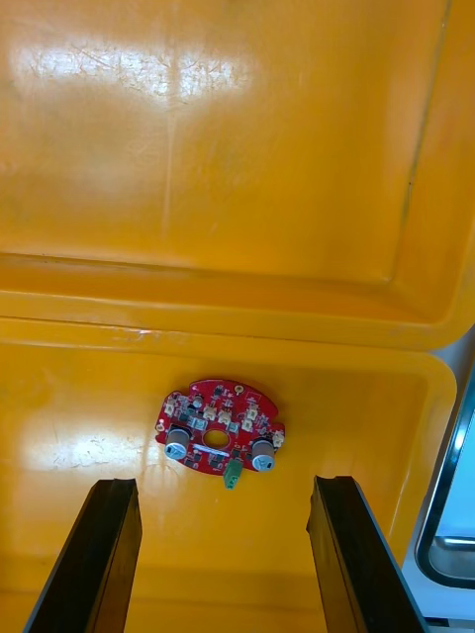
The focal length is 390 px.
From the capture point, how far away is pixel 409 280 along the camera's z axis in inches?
9.47

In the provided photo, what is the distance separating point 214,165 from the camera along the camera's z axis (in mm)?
240

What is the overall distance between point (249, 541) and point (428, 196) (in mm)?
298

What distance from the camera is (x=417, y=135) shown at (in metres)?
0.235

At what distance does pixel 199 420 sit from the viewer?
10.91 inches

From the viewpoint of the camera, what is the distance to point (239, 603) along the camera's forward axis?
0.347 metres

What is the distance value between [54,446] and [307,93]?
0.303 metres

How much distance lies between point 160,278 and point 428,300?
0.157 meters

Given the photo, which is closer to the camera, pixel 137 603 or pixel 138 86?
pixel 138 86

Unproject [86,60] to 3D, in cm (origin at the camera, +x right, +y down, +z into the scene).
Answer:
(-8.2, -14.3, 22.3)

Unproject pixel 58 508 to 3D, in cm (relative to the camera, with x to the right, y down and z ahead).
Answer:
(-13.8, 16.5, 31.5)

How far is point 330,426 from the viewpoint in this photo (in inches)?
11.48

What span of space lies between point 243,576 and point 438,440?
0.736ft

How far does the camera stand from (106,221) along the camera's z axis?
0.250m

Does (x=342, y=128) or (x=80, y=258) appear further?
(x=80, y=258)

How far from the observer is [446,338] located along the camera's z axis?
203 mm

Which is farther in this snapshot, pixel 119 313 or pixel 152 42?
pixel 152 42

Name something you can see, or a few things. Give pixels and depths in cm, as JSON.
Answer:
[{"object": "circuit board", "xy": [218, 439], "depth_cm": 28.9}]
